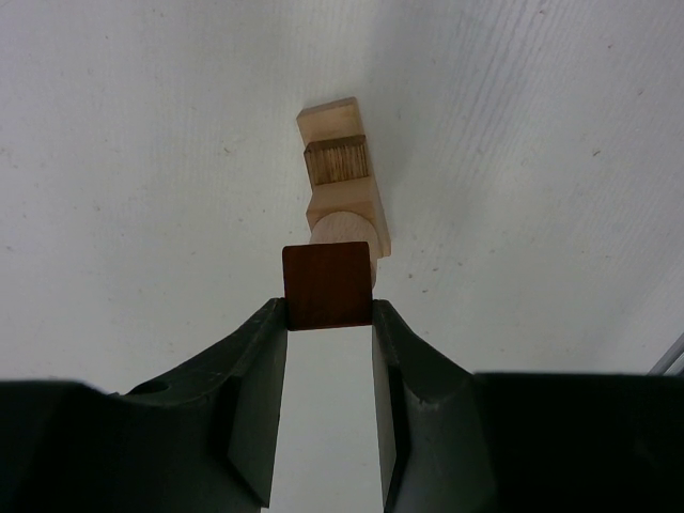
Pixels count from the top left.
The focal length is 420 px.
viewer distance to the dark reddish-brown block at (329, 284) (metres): 0.15
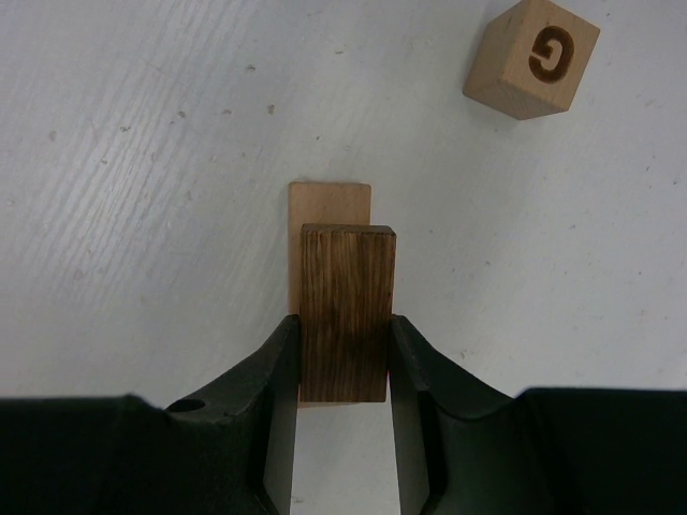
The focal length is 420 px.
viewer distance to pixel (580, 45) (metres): 0.15
